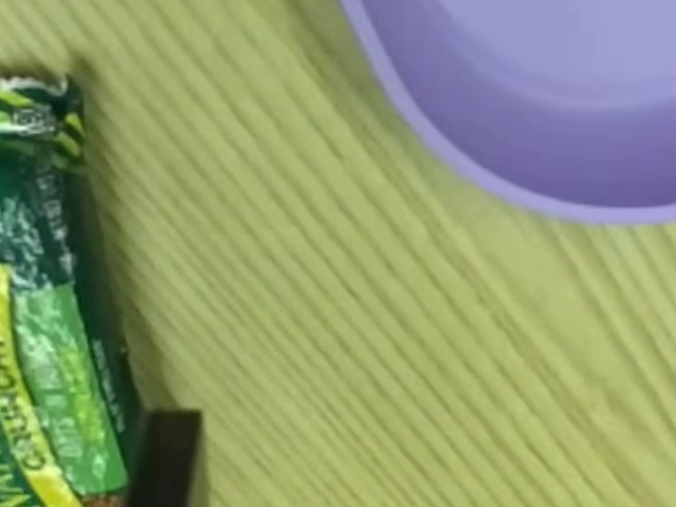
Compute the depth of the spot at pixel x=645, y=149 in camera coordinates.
282 millimeters

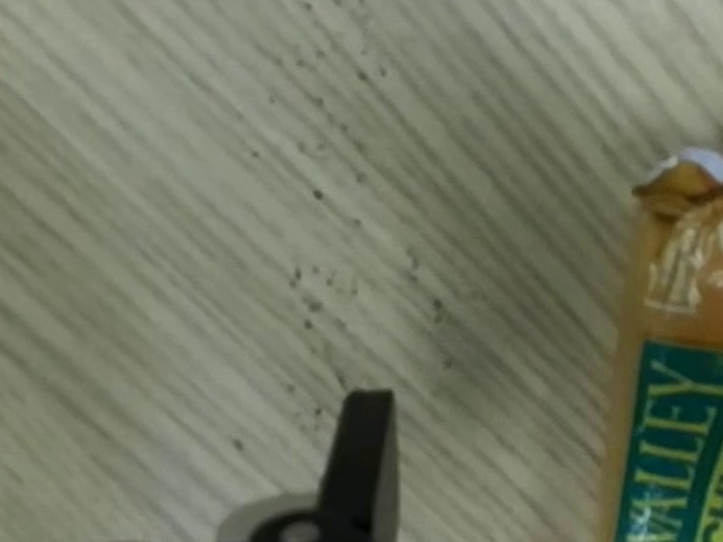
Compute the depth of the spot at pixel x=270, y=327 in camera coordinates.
180 millimeters

